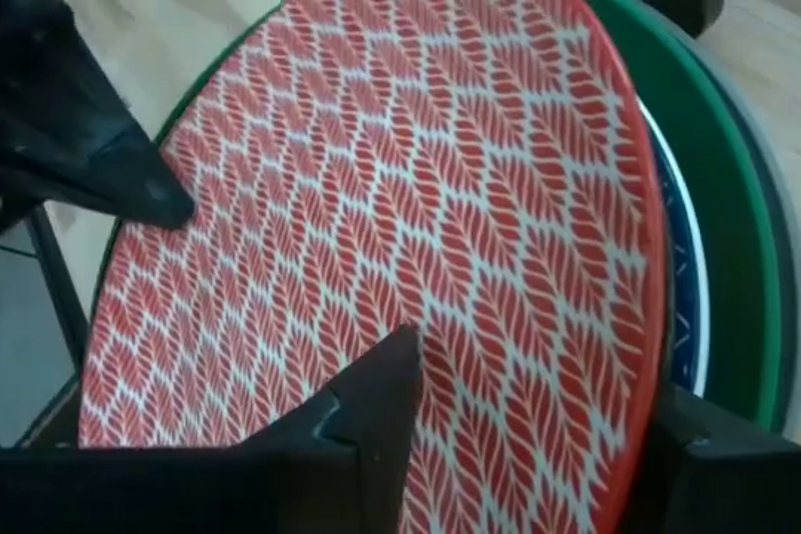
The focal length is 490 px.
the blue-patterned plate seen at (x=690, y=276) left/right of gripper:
Right
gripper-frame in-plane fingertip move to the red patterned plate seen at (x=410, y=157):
2.3 centimeters to the left / 3.5 centimeters up
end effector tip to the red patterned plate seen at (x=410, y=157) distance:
5.8 centimeters
